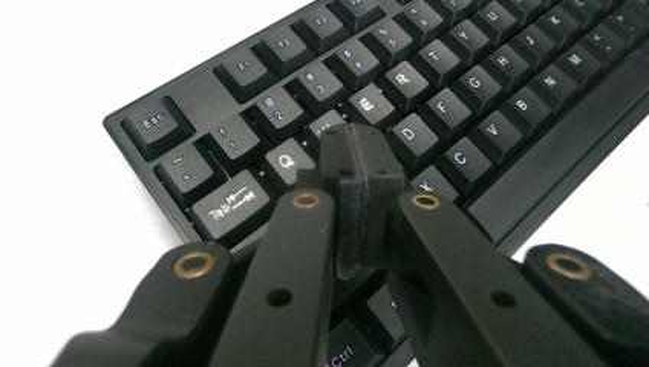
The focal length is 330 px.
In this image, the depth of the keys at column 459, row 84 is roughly 0.131m.
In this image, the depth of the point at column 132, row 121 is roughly 0.111m.
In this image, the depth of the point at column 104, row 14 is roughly 0.152m.
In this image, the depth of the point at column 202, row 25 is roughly 0.154m.
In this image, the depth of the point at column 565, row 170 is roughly 0.125m.
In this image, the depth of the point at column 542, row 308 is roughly 0.050m.
